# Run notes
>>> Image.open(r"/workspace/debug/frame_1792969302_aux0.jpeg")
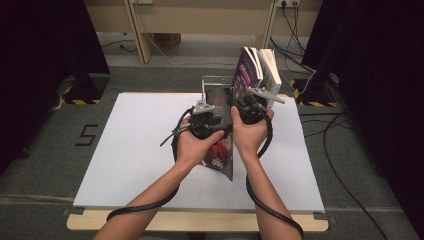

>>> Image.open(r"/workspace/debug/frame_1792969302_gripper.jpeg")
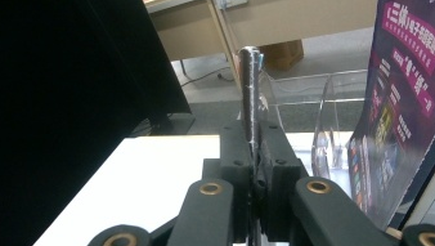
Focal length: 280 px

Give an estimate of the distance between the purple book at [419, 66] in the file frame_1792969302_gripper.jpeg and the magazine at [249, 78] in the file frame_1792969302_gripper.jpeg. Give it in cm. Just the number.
15.1

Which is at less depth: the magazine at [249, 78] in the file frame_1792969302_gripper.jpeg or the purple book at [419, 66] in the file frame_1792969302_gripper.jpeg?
magazine

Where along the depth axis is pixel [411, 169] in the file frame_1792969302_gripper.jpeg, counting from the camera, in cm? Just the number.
17.2

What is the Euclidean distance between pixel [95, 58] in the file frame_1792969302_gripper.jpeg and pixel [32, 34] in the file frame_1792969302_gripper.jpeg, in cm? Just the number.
34.4

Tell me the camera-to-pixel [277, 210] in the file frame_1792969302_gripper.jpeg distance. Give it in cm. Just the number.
7.9

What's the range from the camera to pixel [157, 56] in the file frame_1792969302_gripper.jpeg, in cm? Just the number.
145.4

